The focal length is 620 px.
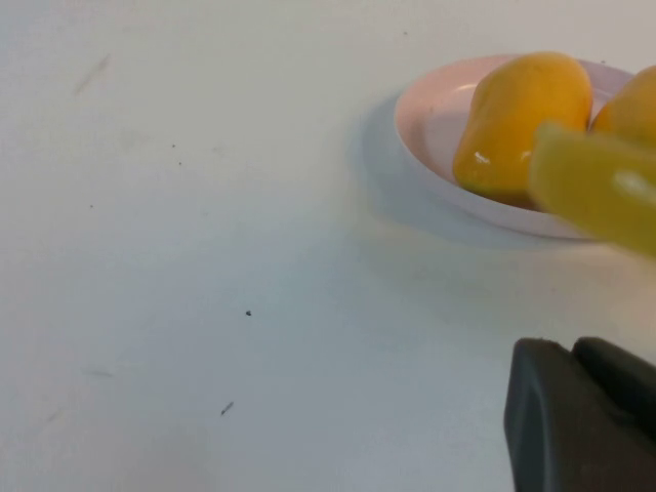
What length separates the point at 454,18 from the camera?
0.520m

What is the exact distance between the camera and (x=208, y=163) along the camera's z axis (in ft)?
1.260

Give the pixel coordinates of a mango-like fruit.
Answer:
(519, 117)

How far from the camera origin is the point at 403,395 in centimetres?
25.3

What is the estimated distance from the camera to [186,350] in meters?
0.276

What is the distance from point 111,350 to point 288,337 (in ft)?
0.261

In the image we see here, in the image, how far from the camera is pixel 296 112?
424mm

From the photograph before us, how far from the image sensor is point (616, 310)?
0.920 feet

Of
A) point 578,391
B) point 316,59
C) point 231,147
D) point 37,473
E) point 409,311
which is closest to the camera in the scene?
point 578,391

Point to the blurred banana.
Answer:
[600,190]

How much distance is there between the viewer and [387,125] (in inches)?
15.96

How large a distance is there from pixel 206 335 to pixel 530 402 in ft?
0.655

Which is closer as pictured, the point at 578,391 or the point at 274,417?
the point at 578,391

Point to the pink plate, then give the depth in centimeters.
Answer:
[431, 113], 40.7 centimeters

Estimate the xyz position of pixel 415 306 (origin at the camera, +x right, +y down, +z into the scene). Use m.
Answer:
(0.043, 0.025, 0.288)

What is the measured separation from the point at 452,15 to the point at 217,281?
0.346m

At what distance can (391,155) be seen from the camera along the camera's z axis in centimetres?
38.1

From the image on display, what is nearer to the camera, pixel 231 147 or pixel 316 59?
pixel 231 147

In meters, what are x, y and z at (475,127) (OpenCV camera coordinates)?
(0.078, -0.066, 0.322)

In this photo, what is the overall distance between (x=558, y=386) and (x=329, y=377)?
0.177 m
